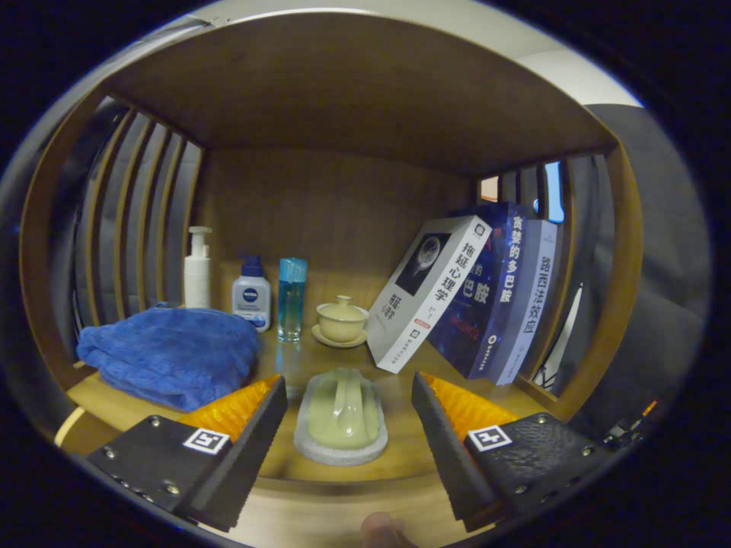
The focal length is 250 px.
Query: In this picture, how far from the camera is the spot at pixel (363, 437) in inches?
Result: 5.7 in
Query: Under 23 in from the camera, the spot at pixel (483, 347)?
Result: yes
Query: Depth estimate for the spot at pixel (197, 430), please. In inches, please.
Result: 2.3 in
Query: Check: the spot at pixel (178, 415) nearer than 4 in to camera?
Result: no
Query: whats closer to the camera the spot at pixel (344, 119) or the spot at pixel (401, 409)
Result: the spot at pixel (401, 409)
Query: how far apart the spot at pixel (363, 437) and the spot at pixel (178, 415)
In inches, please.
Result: 6.6 in
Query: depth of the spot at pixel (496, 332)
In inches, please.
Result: 11.1 in
